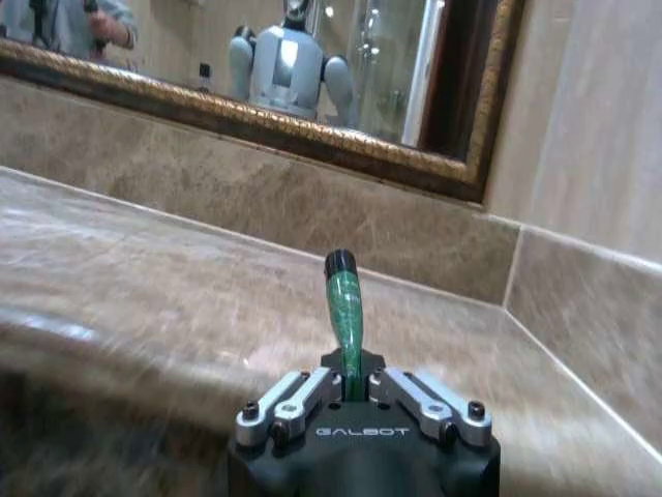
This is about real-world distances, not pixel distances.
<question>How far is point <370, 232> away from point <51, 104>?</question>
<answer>Point <51, 104> lies at a distance from point <370, 232> of about 620 millimetres.</answer>
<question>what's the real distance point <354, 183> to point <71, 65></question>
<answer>Point <354, 183> and point <71, 65> are 531 millimetres apart.</answer>
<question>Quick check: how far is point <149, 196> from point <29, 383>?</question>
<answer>Taking depth into account, point <149, 196> and point <29, 383> are 441 millimetres apart.</answer>
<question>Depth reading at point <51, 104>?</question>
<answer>Looking through the camera, point <51, 104> is about 624 millimetres away.</answer>
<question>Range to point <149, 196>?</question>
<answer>The estimated depth of point <149, 196> from the camera is 630 millimetres.</answer>
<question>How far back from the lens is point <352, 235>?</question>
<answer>The range from the camera to point <352, 235> is 612 millimetres.</answer>
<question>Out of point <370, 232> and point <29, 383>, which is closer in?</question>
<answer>Weighing point <370, 232> against point <29, 383> for camera distance, the nearer is point <29, 383>.</answer>
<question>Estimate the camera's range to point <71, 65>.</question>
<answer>The camera sees point <71, 65> at a depth of 601 millimetres.</answer>
